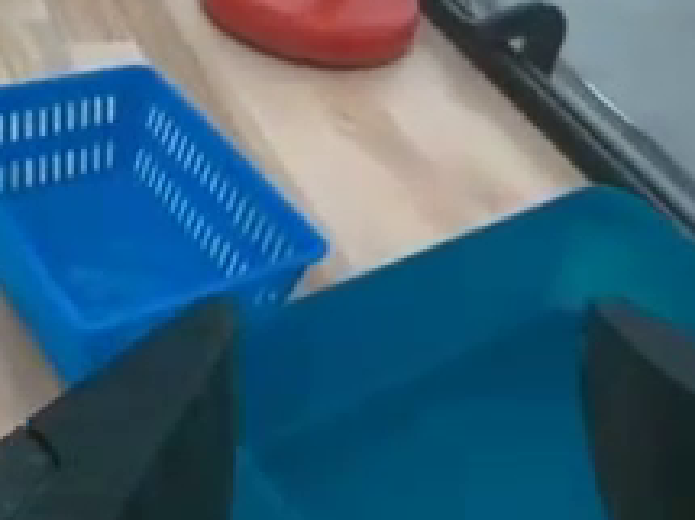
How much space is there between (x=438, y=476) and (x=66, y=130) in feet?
0.757

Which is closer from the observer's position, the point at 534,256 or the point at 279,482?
the point at 279,482

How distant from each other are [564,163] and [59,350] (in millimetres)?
348

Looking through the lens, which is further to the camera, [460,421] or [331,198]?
[331,198]

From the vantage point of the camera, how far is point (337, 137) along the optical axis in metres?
0.601

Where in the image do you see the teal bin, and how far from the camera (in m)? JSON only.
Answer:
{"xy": [522, 440], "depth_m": 0.454}

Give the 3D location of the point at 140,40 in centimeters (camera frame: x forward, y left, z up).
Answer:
(63.2, 12.7, 13.5)

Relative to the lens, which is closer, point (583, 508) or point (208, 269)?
point (583, 508)

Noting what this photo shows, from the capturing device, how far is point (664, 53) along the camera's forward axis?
9.501 feet

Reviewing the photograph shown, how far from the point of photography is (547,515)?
1.403 ft

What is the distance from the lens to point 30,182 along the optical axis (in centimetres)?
49.3

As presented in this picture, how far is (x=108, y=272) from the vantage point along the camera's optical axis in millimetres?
468

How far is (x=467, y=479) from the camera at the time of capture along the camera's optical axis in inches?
16.91

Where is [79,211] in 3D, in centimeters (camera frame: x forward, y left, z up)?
(49.4, 12.7, 2.3)

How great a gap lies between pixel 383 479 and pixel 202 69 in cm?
30.1

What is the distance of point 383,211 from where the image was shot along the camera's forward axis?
0.556m

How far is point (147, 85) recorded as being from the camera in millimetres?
502

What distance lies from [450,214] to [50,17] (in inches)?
10.78

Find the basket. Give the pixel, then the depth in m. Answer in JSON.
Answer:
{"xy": [121, 208], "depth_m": 0.503}
